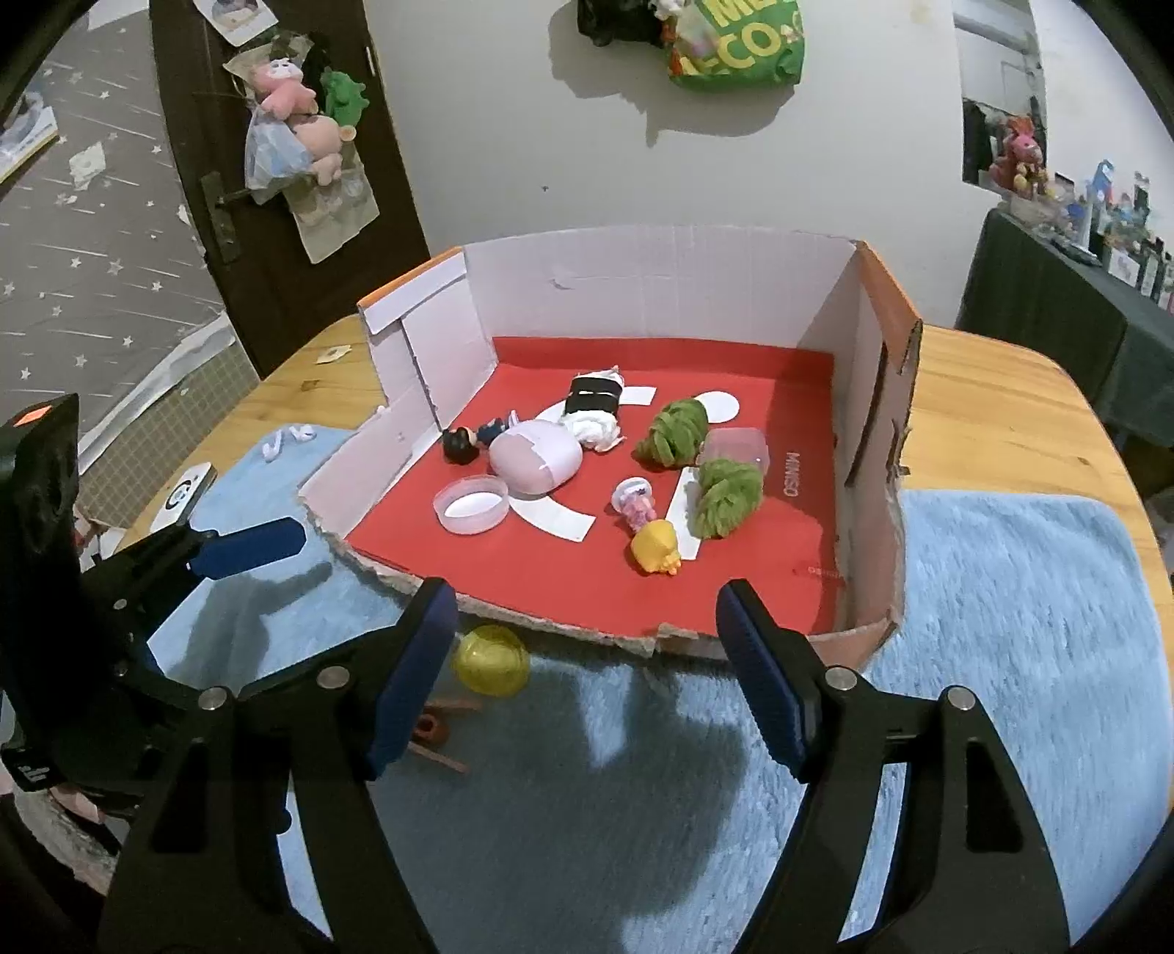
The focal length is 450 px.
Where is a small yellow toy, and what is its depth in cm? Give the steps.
Pixel: (654, 548)
Opposite edges: (649, 521), (659, 571)
Size in the image = sqrt((659 - 649)^2 + (571 - 521)^2) = 51 px
Real size ≈ 2.2 cm
Depth = focal length * real size / size in the image = 450 * 2.2 / 51 = 19.4 cm
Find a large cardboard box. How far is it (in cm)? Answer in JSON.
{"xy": [748, 286], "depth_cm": 25.1}
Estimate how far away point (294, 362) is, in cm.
53.2
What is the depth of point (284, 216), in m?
0.921
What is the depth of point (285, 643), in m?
0.201
